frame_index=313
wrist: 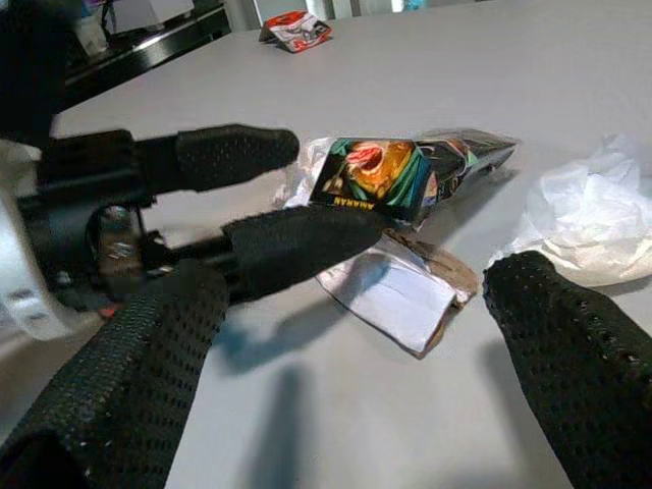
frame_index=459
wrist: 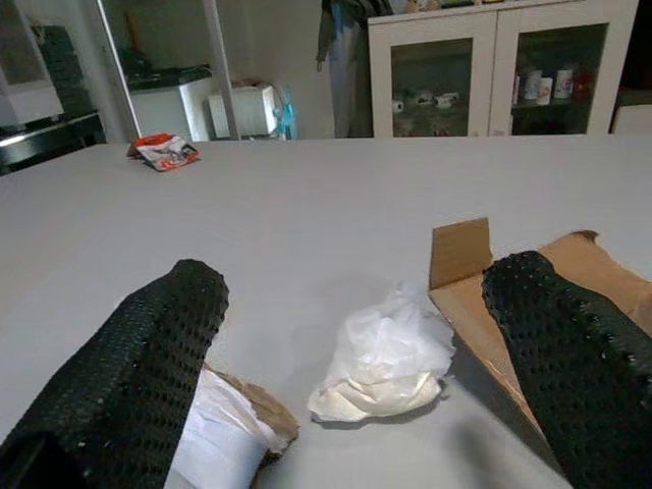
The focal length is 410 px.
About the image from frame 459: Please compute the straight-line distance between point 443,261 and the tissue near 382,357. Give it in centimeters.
5.3 cm
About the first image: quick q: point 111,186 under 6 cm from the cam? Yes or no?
No
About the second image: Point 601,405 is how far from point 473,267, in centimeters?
13.9 cm
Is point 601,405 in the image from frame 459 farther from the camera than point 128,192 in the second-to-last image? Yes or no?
No
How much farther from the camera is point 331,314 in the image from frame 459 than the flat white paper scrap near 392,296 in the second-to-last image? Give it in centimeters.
8.8 cm
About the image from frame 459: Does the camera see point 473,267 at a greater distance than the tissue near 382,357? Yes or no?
Yes
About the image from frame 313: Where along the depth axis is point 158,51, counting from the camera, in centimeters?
109.0 cm
